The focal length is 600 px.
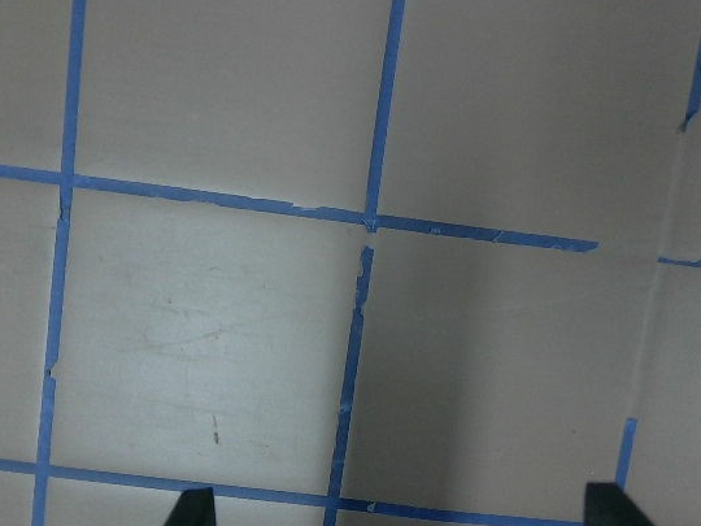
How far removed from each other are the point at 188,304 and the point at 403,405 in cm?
19.4

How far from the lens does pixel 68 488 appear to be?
1.616 ft

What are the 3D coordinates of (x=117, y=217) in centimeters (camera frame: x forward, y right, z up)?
(47.6, -18.4, 3.6)

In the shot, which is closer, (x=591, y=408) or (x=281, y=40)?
(x=281, y=40)

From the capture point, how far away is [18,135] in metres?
0.468

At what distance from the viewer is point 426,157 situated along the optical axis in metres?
0.480

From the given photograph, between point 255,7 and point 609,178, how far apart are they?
309 mm

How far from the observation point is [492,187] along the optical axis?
0.483 meters

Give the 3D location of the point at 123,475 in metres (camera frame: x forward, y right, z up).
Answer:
(0.493, -0.188, -0.177)

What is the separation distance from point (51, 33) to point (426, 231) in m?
0.326

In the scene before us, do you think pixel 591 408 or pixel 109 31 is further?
pixel 591 408

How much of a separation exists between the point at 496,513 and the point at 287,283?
26.4 cm

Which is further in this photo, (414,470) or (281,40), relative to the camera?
(414,470)

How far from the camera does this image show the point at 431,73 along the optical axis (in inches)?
18.67

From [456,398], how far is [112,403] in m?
0.283

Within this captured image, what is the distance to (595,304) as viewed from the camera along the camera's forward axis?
1.621 ft

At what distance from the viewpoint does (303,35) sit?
469 millimetres

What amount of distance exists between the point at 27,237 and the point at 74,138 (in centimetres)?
8.6

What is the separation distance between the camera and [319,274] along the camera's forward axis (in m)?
0.485

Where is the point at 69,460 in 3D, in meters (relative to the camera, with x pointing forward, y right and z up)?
(0.491, -0.232, -0.163)

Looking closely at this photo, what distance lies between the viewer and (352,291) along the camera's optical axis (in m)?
0.487
